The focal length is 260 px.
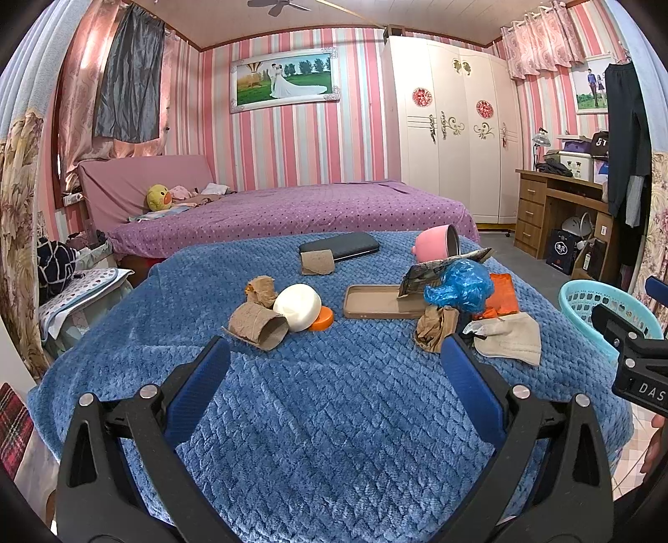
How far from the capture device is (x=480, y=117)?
2.128 metres

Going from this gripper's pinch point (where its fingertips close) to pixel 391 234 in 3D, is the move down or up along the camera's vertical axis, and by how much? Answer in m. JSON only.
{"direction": "up", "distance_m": 0.109}

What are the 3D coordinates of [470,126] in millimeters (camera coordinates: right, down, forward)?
(1449, -1482, 2173)

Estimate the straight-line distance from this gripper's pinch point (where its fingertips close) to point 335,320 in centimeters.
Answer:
18.8

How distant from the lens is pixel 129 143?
1.336 m

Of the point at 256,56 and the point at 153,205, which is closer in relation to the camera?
the point at 153,205

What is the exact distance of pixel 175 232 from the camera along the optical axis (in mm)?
1147

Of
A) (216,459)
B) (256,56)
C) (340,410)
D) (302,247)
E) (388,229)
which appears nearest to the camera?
(216,459)

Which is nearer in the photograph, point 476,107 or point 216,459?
point 216,459

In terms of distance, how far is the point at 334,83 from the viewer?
253.6 centimetres

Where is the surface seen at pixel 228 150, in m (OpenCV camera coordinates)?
(-1.321, -1.440, 2.822)

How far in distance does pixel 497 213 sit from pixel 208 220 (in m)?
2.848

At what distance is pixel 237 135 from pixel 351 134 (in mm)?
1405

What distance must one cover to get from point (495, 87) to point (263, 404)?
3.385 meters

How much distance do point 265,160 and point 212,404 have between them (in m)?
3.136

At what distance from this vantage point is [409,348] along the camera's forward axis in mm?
256

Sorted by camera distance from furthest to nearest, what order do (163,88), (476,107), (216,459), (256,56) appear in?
(256,56) → (476,107) → (163,88) → (216,459)

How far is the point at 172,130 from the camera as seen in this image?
2106 millimetres

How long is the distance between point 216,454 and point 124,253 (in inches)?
59.02

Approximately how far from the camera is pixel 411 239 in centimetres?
55.3

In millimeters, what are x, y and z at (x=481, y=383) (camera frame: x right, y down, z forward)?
(49, 39, 70)

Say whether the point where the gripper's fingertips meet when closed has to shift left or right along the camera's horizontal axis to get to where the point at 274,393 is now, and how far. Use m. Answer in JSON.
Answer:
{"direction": "left", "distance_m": 0.052}

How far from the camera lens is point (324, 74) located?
248.5 cm

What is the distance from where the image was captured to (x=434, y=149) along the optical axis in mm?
2286

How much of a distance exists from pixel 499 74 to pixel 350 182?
2.375 metres

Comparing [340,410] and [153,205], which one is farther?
[153,205]

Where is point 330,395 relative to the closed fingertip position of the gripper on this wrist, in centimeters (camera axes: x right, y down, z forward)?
(-0.3, 7.6, 7.0)
